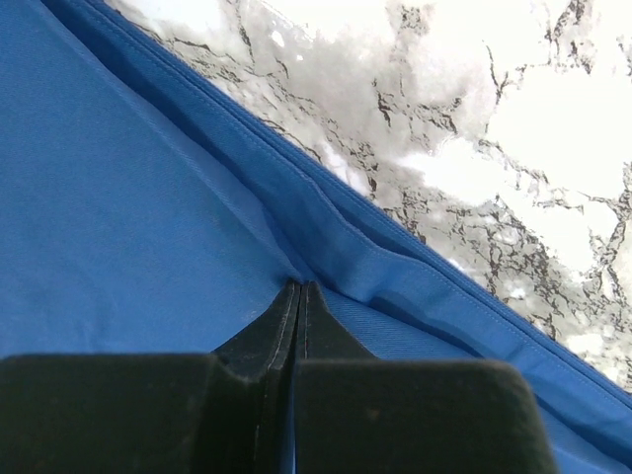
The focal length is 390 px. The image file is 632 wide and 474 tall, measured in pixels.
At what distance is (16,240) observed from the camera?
16.5 centimetres

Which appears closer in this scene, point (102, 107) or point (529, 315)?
point (102, 107)

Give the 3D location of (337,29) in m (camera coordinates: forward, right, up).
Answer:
(0.130, 0.006, 0.072)

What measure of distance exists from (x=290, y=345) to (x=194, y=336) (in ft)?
0.353

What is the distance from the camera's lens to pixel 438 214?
0.505ft

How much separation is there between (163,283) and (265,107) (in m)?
0.087

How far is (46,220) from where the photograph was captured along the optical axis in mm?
161

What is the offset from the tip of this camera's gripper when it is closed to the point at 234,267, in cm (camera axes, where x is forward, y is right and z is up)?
(1.2, -2.9, 0.8)

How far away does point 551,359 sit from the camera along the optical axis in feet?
0.565

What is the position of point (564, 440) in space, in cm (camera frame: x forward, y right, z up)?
(19.3, 12.4, -10.0)

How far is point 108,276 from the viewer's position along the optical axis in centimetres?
17.0

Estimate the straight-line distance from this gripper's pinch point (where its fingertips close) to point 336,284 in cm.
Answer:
2.1

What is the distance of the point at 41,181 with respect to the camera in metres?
0.154

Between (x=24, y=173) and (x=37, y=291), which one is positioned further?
(x=37, y=291)

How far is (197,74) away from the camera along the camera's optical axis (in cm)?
13.8

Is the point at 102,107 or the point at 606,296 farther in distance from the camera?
the point at 606,296

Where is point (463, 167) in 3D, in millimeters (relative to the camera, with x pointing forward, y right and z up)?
(146, 55, 28)

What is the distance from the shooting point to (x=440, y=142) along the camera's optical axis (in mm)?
143

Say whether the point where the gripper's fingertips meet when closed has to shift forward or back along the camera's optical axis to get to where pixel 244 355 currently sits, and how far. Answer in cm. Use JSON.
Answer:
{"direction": "back", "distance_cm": 7.1}

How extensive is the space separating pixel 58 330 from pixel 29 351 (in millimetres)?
22

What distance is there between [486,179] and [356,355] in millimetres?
100

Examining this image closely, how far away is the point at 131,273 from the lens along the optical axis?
0.168m

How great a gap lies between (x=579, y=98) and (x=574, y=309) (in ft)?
0.291

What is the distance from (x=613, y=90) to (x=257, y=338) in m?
0.144

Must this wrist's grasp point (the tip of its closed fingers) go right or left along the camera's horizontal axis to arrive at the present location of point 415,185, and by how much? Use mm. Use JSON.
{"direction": "right", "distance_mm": 44}
